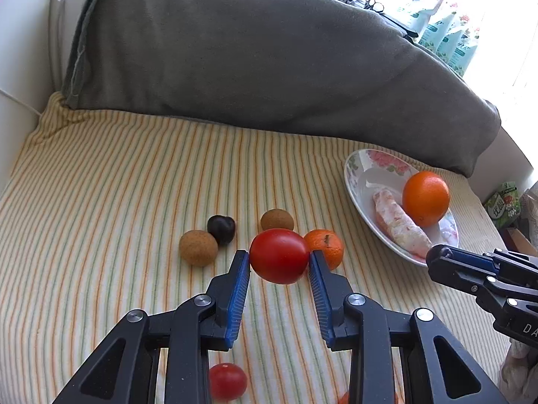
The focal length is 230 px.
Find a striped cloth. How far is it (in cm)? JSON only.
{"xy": [100, 199], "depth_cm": 16.2}
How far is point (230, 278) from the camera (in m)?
0.10
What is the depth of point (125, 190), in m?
0.18
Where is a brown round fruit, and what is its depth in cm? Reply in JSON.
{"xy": [197, 246], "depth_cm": 15.2}
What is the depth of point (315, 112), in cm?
28.9
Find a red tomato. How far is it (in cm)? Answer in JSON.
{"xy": [278, 253], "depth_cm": 11.2}
